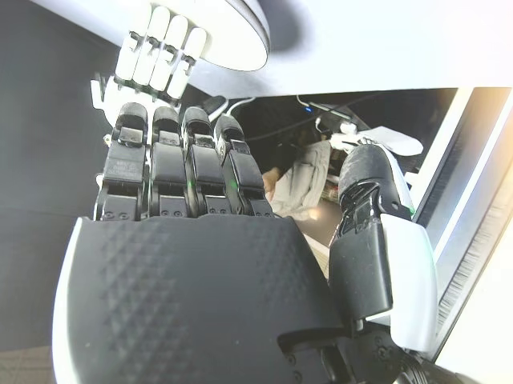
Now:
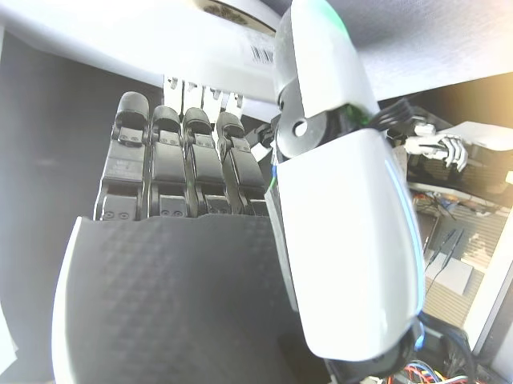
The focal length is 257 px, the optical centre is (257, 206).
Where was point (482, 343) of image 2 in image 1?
hidden
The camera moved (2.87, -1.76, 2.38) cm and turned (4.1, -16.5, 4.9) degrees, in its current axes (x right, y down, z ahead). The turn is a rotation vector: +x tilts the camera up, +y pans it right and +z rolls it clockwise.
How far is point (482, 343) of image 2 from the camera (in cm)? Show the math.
In image 1: hidden, so can't triangulate
Depth ≈ 38.0 cm
